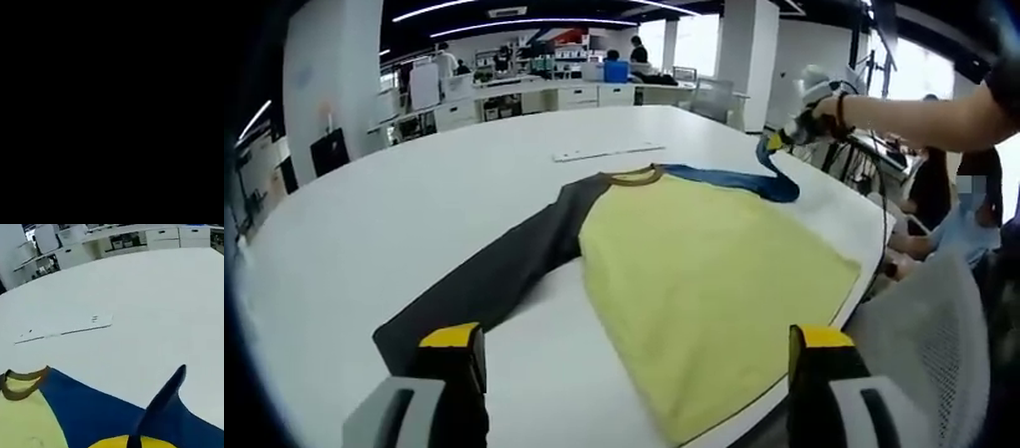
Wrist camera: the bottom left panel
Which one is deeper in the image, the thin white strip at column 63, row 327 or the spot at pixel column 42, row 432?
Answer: the thin white strip at column 63, row 327
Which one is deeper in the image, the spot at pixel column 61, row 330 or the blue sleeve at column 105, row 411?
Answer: the spot at pixel column 61, row 330
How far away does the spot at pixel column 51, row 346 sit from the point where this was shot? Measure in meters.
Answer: 0.386 m
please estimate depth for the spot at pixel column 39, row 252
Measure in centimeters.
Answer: 210.0 cm
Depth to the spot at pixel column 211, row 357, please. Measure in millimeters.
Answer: 249 mm
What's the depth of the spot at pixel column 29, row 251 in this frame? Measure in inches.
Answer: 81.6 in
